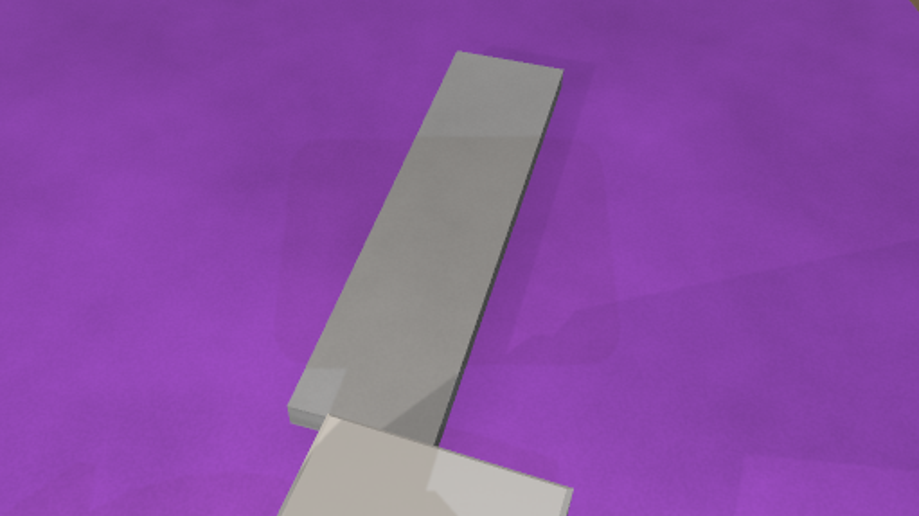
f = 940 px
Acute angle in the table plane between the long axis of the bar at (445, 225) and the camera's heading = 14°
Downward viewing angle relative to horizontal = 48°
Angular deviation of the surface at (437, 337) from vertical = 90°
